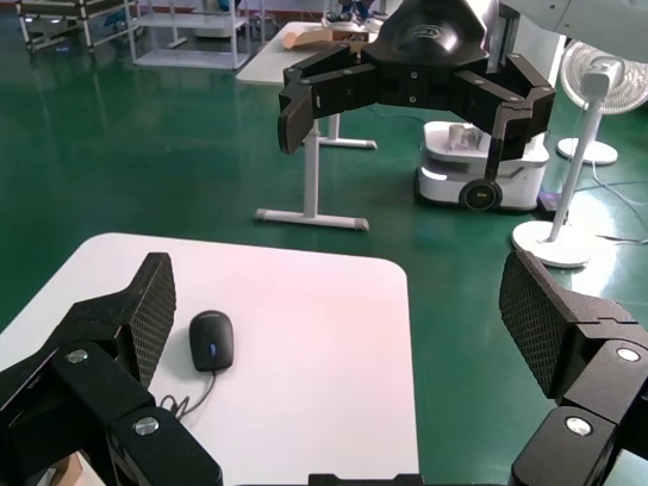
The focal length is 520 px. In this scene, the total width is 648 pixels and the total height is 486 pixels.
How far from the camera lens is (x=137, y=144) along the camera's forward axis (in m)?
3.026

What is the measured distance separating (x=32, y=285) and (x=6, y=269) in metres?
0.169

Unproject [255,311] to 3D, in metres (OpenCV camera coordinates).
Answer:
(-0.101, 0.100, 0.761)

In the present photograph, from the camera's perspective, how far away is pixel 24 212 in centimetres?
239.9

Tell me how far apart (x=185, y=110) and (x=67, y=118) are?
2.486 ft

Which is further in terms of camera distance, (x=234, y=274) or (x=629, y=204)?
(x=629, y=204)

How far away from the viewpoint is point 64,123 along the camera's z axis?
323.7 centimetres

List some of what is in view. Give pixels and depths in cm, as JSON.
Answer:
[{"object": "mouse", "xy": [210, 340], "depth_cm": 62.0}]

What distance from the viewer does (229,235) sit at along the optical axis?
2318 mm

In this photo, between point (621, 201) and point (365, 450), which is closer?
point (365, 450)

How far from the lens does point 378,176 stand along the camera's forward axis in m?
2.831

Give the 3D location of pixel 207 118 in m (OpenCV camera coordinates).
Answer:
(-0.773, -0.828, 3.405)

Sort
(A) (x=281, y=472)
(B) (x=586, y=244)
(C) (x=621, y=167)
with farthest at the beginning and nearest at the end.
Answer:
(C) (x=621, y=167)
(B) (x=586, y=244)
(A) (x=281, y=472)

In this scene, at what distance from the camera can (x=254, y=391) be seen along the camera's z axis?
2.119 ft

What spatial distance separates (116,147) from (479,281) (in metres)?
2.168

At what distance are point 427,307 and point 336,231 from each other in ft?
1.951

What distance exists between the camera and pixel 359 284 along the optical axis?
824 millimetres

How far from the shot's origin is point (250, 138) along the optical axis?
10.356 feet
